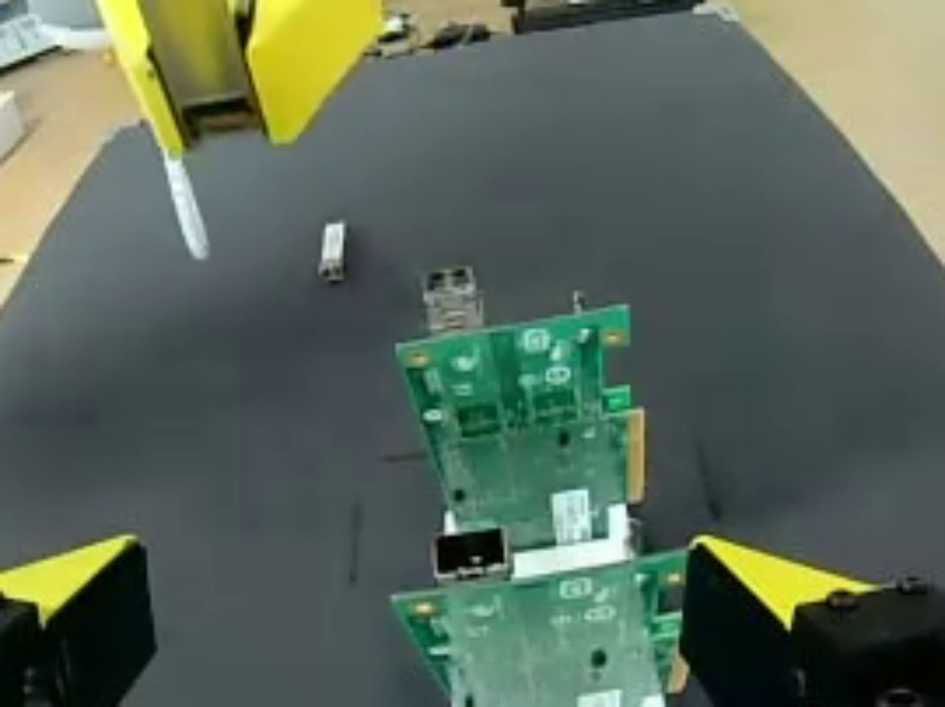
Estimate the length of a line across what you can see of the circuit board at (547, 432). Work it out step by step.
True span ≈ 6.4 cm
Edges: (430, 451), (631, 419)
Apparent span = √((631 − 430)² + (451 − 419)²) = 204 px
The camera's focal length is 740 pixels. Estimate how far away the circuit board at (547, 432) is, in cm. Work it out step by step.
Depth = focal length × true span / apparent span = 740 × 6.4 / 204 = 23.2 cm
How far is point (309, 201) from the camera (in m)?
0.555
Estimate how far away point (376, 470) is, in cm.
35.4
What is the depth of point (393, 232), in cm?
50.2
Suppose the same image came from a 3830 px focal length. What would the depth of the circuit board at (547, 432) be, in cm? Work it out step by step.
Depth = focal length × true span / apparent span = 3830 × 6.4 / 204 = 120.2 cm
